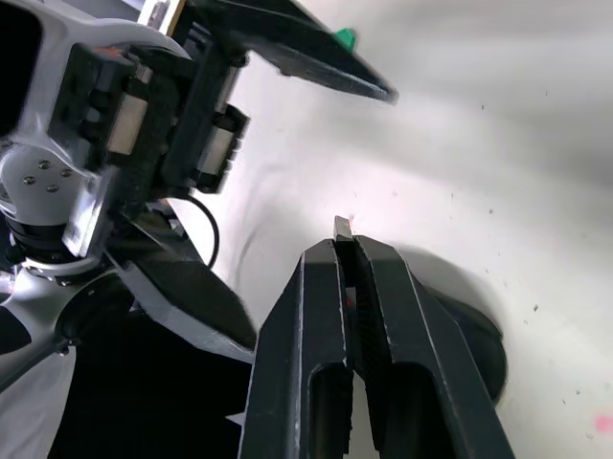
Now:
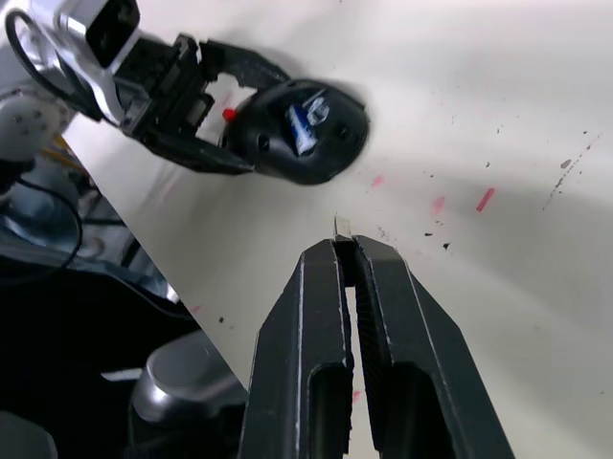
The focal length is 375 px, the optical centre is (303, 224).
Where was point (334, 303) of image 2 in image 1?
on the gripper
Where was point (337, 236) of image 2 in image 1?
on the gripper
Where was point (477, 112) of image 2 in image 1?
out of view
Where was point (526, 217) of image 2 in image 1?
out of view
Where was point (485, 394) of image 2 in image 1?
on the gripper
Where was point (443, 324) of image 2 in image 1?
on the gripper
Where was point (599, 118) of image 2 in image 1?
out of view
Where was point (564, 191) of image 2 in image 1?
out of view
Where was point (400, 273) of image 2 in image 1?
on the gripper
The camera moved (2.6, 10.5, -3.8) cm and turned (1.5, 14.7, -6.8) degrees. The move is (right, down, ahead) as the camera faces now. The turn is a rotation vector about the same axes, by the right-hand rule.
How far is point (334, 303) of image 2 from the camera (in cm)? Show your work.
Same point in image 1: it moves with the camera, so can't triangulate
Depth ~ 6.9 cm
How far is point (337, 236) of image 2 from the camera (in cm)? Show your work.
Same point in image 1: it moves with the camera, so can't triangulate
Depth ~ 9.7 cm
